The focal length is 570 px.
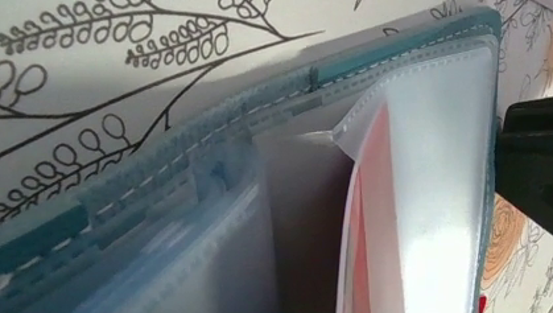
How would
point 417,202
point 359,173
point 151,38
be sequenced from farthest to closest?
point 417,202
point 359,173
point 151,38

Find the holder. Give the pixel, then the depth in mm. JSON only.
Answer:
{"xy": [180, 214], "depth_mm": 74}

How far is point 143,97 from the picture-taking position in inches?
2.76

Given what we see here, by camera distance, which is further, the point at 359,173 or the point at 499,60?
the point at 499,60

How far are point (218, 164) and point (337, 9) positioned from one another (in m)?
0.032

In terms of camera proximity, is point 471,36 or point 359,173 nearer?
point 359,173

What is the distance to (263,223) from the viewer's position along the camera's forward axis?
8.2cm

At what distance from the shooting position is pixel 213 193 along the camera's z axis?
0.077 m

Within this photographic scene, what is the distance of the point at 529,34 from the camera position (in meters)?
0.144

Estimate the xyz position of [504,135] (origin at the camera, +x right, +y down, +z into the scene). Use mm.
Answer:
(56, -5, 134)

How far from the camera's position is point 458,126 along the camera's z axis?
0.401ft

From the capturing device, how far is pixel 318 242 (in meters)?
0.093

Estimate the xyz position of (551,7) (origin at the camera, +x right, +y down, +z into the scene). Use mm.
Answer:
(74, -40, 147)

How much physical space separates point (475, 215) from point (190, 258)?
0.089m

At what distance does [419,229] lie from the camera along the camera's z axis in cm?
12.2

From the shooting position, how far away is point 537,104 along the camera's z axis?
0.446 ft

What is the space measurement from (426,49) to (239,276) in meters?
0.059
